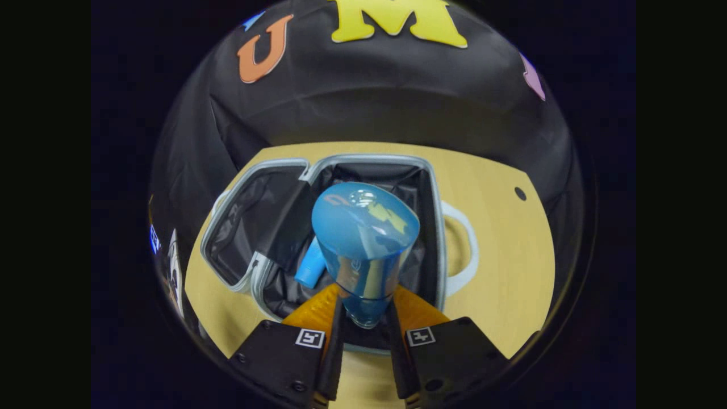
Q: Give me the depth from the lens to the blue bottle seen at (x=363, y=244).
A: Maybe 6.4 centimeters.
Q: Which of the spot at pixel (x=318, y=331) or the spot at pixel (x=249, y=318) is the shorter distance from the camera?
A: Going with the spot at pixel (x=318, y=331).
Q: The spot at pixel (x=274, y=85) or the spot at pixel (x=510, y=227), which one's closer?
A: The closer one is the spot at pixel (x=510, y=227).
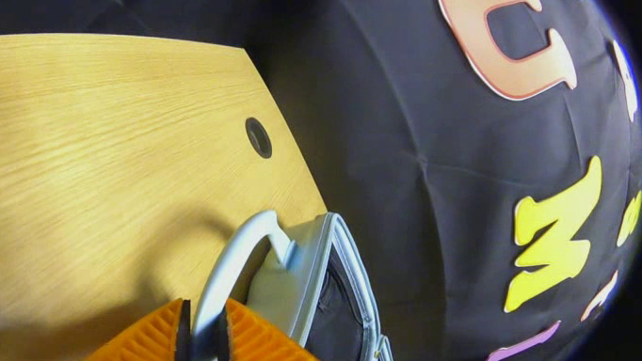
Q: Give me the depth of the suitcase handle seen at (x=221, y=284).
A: Maybe 12.6 centimeters.
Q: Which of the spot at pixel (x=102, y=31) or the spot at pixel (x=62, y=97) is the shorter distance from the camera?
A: Going with the spot at pixel (x=62, y=97).
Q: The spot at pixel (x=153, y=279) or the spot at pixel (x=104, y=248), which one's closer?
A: The closer one is the spot at pixel (x=104, y=248).
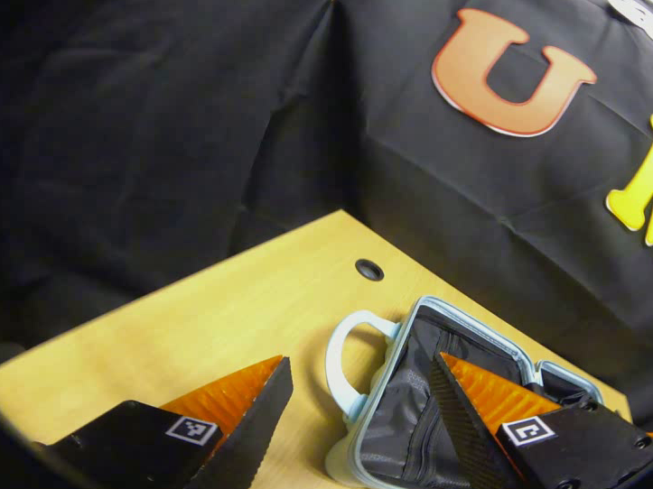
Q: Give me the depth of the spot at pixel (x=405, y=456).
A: Maybe 16.2 centimeters.
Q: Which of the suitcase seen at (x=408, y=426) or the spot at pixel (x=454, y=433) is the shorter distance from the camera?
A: Going with the spot at pixel (x=454, y=433).
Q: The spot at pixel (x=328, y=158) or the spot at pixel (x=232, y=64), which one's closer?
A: The closer one is the spot at pixel (x=232, y=64).
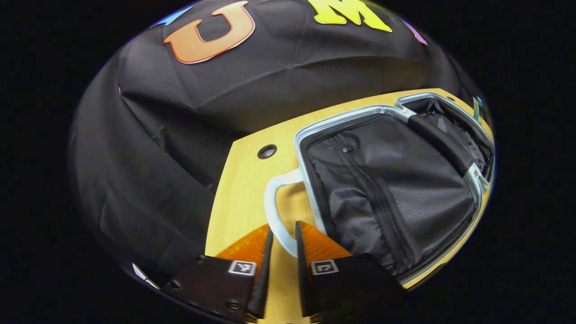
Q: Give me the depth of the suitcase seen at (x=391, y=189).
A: Maybe 14.5 centimeters.
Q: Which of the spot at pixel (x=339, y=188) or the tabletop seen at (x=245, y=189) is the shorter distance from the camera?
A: Going with the spot at pixel (x=339, y=188).
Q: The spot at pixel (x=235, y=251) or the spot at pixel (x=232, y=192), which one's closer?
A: The closer one is the spot at pixel (x=235, y=251).
